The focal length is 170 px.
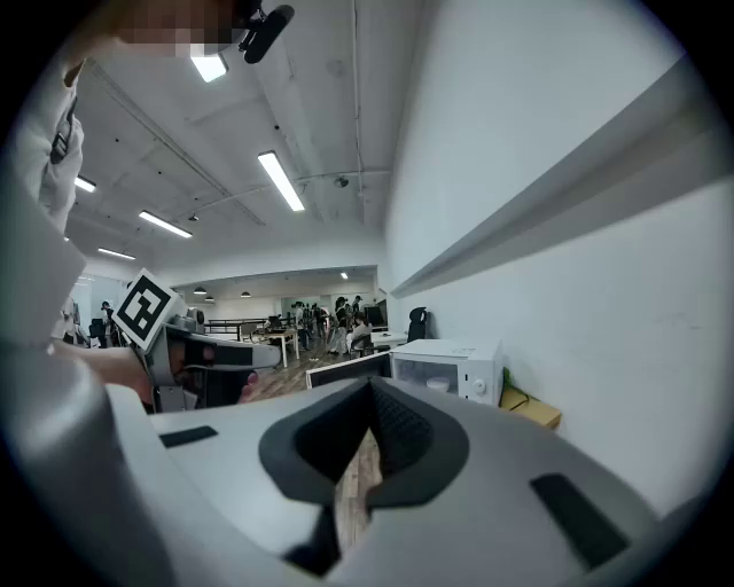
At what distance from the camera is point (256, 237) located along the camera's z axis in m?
3.739

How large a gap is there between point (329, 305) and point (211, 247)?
12.418 ft

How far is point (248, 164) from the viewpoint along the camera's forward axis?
1.848 m

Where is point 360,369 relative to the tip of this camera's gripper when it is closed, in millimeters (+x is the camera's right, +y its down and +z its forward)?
(-28, 255, 550)

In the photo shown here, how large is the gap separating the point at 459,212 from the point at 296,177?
8.623 ft

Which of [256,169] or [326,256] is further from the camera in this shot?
[326,256]

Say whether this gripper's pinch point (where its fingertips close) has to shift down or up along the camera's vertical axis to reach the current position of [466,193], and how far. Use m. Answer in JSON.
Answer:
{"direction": "up", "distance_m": 0.522}

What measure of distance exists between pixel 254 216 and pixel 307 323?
3.311 m

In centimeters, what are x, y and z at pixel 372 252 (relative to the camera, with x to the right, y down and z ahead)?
(5.9, -90.9, 383.0)

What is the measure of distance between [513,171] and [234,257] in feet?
16.669

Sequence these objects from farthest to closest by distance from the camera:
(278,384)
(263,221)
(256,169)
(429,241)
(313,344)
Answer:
1. (313,344)
2. (263,221)
3. (278,384)
4. (256,169)
5. (429,241)

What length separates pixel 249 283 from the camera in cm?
490.2

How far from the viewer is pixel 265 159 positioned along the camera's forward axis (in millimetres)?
1502

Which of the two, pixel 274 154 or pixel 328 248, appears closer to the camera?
pixel 274 154

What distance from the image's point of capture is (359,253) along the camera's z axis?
3.810 m

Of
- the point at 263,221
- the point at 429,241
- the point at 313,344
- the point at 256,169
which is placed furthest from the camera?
the point at 313,344

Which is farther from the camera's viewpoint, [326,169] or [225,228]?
[225,228]

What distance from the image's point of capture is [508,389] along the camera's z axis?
0.594 metres

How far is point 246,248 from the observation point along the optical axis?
3.695 m

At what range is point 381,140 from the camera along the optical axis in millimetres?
1734

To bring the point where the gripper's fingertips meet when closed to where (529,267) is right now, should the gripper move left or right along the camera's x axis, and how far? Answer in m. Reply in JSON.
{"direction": "right", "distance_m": 0.658}

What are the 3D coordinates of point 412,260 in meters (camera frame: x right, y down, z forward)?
(0.445, -0.335, 1.748)

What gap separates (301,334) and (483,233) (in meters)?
5.258

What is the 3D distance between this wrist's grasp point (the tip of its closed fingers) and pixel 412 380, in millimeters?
886

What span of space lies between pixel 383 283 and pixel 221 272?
4.091 metres

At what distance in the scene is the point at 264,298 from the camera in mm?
4888

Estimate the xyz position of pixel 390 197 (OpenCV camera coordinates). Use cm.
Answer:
(34.3, -156.0, 260.1)
